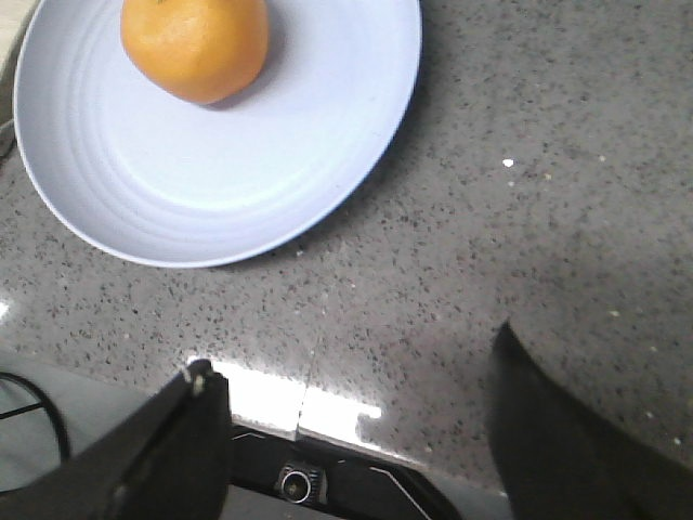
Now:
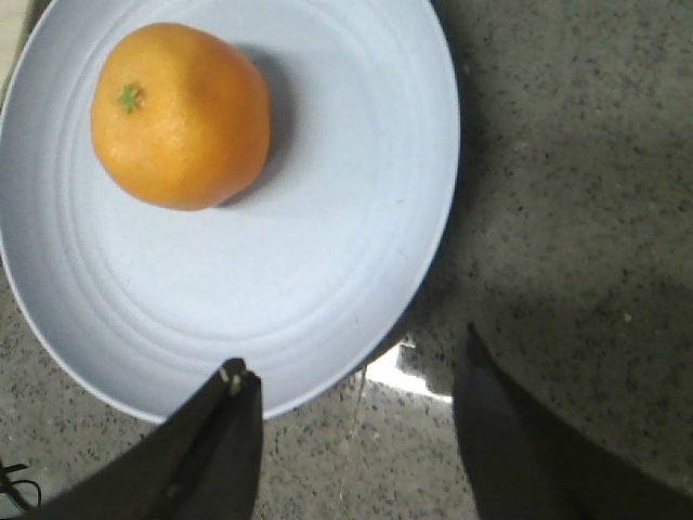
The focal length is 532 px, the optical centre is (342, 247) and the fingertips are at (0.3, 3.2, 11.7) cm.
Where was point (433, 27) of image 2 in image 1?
out of view
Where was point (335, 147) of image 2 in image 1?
[319, 62]
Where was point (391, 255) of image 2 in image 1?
[366, 136]
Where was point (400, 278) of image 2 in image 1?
[371, 151]
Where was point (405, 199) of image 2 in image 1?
[376, 96]
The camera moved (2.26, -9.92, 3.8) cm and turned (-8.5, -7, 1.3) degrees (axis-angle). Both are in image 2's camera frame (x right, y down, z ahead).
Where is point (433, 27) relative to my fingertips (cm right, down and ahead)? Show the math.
In image 1: out of view, so can't triangulate
Depth by eye ≈ 19.8 cm
Right of the camera = (x - centre x) × depth / focal length = (433 - 342) × 19.8 / 532 = 3.4 cm
Down from the camera = (y - centre y) × depth / focal length = (27 - 247) × 19.8 / 532 = -8.2 cm
From the fingertips = (right, down, depth) - fingertips = (3.4, -8.2, 19.8) - (0.3, 3.2, 11.7) = (3.1, -11.4, 8.1) cm
Between the fingers? no
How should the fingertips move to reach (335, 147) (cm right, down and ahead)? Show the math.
In image 1: (319, 62)
Lens distortion: small
With the camera's turn undone = (319, 62) rotated by (8.5, 7, -1.3) degrees = (379, -33)
Shift in y = -33 - 147 = -180 px
Pixels from centre = -33 - 247 = -280 px
Depth = (focal length × move down - pixels from centre × move ahead) / shift = (532 × (-9.92) - (-280) × 3.8) / (-180) = (-5277.44 - (-1064)) / (-180) = -4213.44 / (-180) = 23.4 cm
Right of the camera = (x - centre x) × depth / focal length = (335 - 342) × 23.4 / 532 = -0.3 cm
Down from the camera = (y - centre y) × depth / focal length = (147 - 247) × 23.4 / 532 = -4.4 cm
From the fingertips = (right, down, depth) - fingertips = (-0.3, -4.4, 23.4) - (0.3, 3.2, 11.7) = (-0.6, -7.6, 11.7) cm
Between the fingers? no
